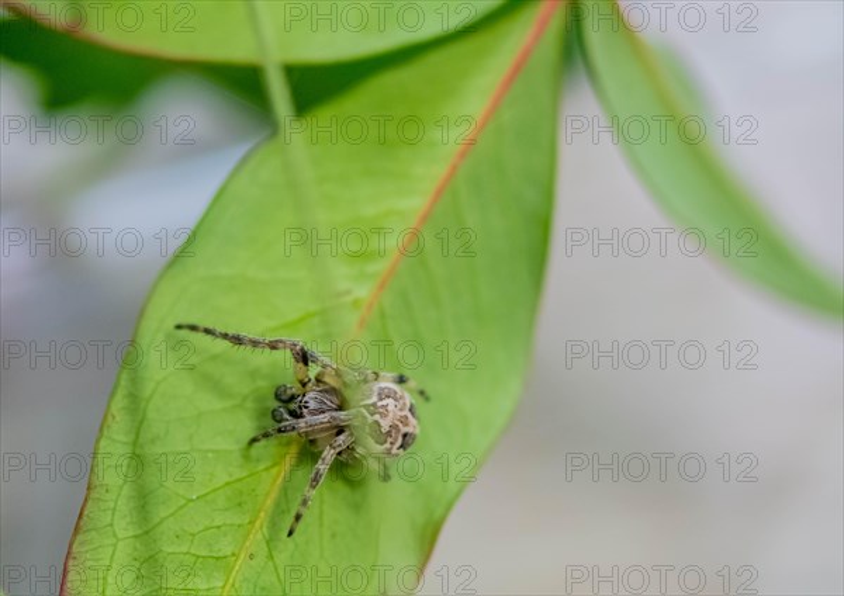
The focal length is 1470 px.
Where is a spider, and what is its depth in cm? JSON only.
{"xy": [334, 408], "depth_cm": 9.2}
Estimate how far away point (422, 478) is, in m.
0.091
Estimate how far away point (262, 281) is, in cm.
8.8
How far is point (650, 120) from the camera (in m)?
0.095
